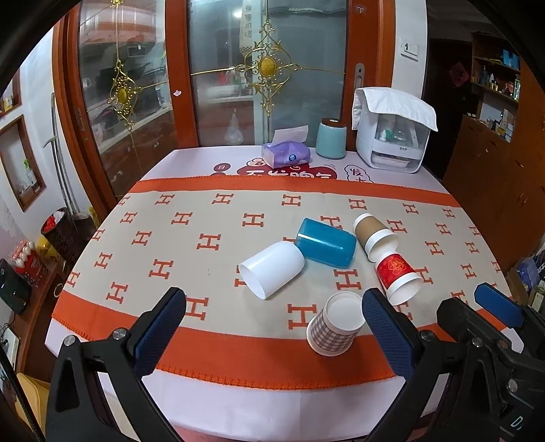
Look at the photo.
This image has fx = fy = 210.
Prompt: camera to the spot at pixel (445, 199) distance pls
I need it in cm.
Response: 54.7 centimetres

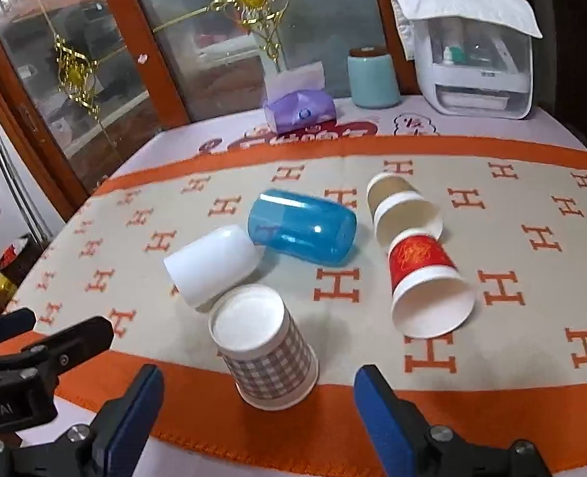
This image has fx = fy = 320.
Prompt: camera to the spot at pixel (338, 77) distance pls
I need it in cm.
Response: 76.7 centimetres

